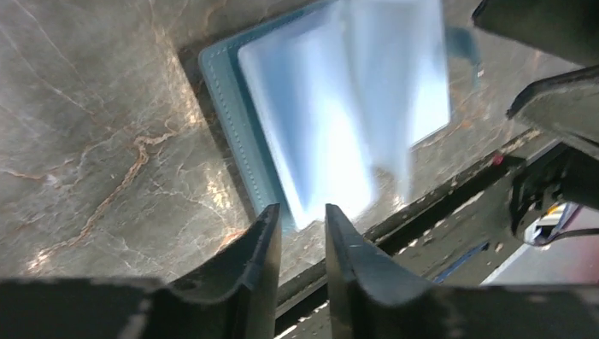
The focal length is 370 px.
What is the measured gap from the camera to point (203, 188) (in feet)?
0.575

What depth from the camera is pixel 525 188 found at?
0.360 meters

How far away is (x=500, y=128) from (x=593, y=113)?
0.230 meters

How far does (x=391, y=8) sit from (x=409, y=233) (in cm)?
17.1

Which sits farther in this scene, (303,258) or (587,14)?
(303,258)

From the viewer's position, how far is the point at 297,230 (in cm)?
21.5

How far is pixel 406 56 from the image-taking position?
20.9cm

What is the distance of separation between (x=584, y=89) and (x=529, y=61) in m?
0.254

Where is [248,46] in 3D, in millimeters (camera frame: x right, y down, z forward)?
(-22, -52, 157)

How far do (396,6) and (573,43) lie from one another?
0.084m

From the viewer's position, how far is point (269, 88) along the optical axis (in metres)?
0.167

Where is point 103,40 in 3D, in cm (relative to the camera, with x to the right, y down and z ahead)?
(-7.1, -4.7, 13.5)

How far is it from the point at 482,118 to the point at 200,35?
0.237m

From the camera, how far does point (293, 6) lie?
0.173 m

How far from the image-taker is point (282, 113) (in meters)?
0.175

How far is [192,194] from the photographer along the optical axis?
6.81 inches

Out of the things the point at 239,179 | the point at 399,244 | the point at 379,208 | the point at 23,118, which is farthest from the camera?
the point at 399,244

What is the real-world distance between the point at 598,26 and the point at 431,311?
16.2 cm

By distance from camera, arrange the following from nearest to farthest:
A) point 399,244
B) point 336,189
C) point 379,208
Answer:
point 336,189 → point 379,208 → point 399,244

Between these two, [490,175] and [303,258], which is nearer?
[303,258]

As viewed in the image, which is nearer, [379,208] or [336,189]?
[336,189]

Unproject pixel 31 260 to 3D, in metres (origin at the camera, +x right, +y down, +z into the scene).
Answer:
(-0.103, 0.035, 0.143)

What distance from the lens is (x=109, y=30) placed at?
5.33 inches
